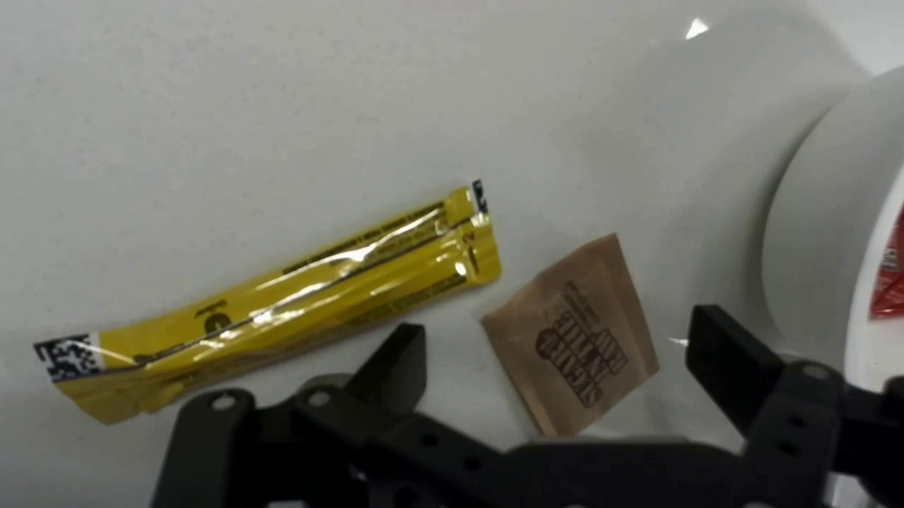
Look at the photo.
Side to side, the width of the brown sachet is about 50 millimetres.
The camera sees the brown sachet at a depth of 165 millimetres.
